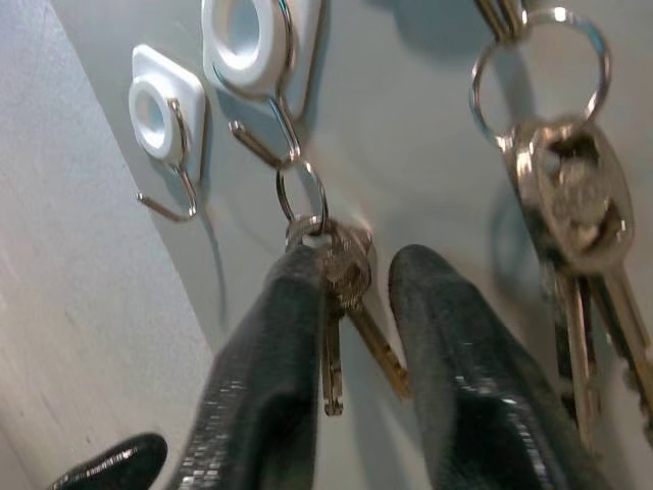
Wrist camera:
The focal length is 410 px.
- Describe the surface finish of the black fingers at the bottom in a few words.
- Dark with shiny highlights
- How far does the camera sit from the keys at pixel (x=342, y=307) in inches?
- ~4.5in.
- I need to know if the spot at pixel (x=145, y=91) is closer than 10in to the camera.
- Yes.
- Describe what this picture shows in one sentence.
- Black gripper fingers reach toward a small bunch of keys hanging from a metal hook on a pale grey surface, with another hook and more keys nearby.
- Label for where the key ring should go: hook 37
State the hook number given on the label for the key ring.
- The key ring should go on hook 37.
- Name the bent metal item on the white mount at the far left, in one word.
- Hook
